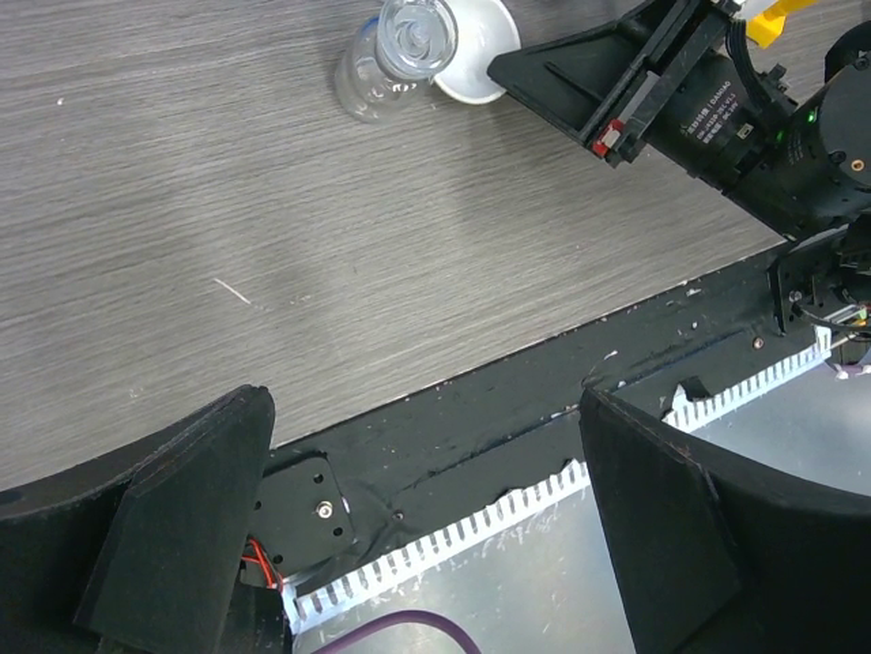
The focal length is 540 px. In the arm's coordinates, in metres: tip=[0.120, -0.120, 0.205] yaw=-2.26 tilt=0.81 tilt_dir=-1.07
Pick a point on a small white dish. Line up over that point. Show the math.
Small white dish: at (487, 34)
Where the gripper would land: (313, 319)
Gap right in the image ~ 0.108 m
Gap up in the image ~ 0.174 m
Image right, in the arm's axes = (cos(yaw), sin(yaw)) = (cos(-2.26), sin(-2.26)) = (-0.636, -0.772)
Image up, in the arm's axes = (-sin(yaw), cos(yaw)) = (0.772, -0.636)
Move = gap right * image right + gap up * image up = 0.108 * (-0.636, -0.772) + 0.174 * (0.772, -0.636) = (0.066, -0.194) m
Target = tip + move = (0.120, -0.120) + (0.066, -0.194) = (0.186, -0.314) m
Length of the move = sqrt(0.066**2 + (-0.194)**2) = 0.205 m
Already lined up (within 0.02 m)? 0.205 >= 0.02, so no
